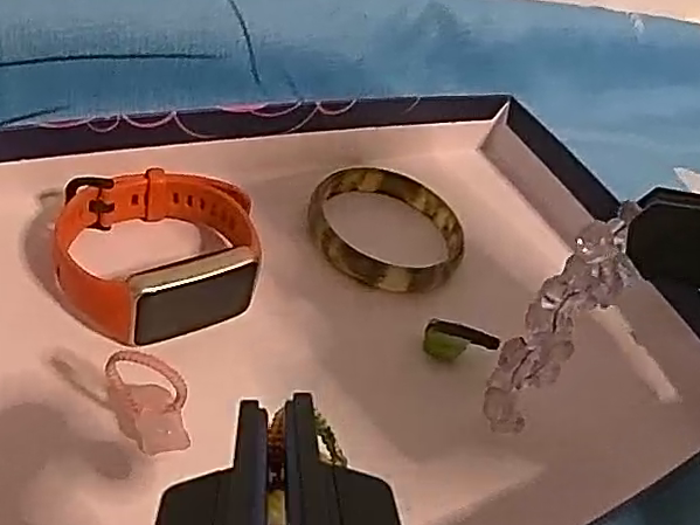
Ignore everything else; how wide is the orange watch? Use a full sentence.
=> Width-wise, the orange watch comes in at 6.6 cm.
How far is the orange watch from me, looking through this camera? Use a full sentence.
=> The distance from the camera to the orange watch comes out to 20.4 cm.
